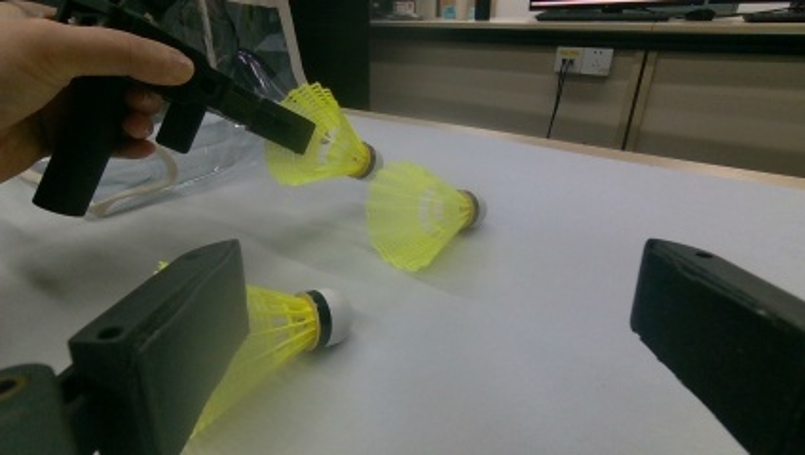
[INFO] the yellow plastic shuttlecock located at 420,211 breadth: 60 millimeters.
